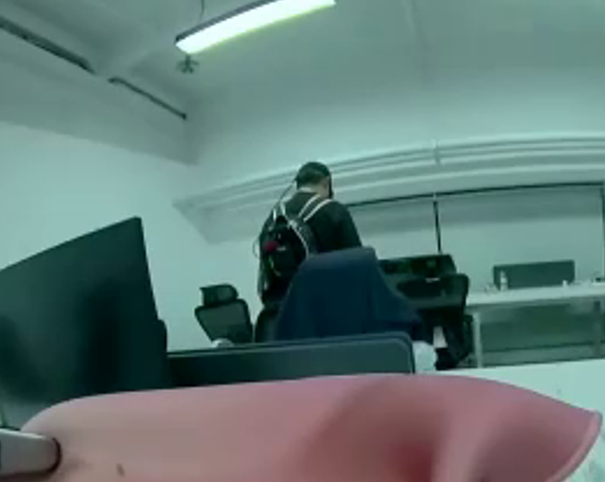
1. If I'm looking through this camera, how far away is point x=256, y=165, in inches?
162.7 inches.
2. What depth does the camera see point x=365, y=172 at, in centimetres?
339.4 centimetres.
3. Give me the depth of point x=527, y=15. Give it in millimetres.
2585 millimetres.
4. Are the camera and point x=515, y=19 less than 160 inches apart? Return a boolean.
True
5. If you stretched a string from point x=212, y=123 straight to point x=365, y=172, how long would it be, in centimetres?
206.0 centimetres.
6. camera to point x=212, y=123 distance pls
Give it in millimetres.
4406 millimetres.
